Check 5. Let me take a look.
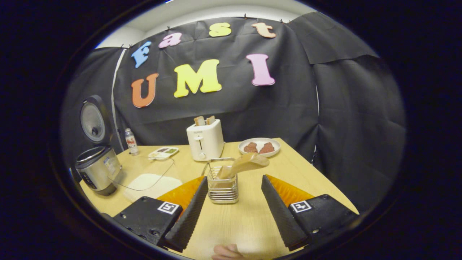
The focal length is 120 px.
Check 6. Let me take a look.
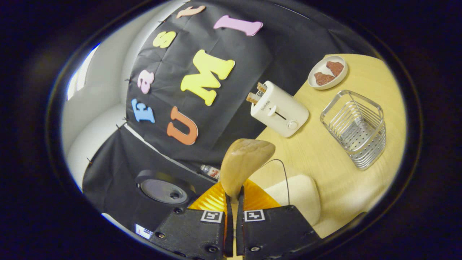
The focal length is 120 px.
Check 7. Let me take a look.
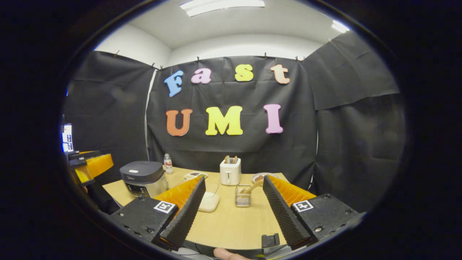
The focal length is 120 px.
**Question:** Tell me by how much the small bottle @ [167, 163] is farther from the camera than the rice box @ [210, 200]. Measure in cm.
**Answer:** 33.7

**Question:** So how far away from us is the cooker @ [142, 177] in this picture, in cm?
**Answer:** 36.7

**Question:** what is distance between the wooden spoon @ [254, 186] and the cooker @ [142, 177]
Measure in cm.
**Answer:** 50.4

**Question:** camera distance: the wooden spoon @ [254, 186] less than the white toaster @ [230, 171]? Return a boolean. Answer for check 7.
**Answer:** True

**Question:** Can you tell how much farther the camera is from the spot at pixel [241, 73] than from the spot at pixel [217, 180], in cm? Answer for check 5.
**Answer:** 45.9

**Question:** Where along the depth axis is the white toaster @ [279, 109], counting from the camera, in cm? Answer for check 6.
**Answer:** 30.3

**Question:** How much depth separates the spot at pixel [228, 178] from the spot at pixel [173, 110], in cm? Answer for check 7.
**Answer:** 44.3

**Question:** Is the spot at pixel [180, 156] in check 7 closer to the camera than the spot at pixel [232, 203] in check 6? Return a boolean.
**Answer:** False

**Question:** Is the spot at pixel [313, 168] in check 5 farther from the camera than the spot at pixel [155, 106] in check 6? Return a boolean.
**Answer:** False

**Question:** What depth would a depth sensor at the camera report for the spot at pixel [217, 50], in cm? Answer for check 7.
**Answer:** 128.0

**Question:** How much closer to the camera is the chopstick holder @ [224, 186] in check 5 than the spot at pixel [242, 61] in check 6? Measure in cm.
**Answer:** 27.9

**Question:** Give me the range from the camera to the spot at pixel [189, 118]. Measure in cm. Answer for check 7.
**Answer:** 111.0

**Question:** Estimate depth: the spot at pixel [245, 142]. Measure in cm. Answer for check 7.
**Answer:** 102.3

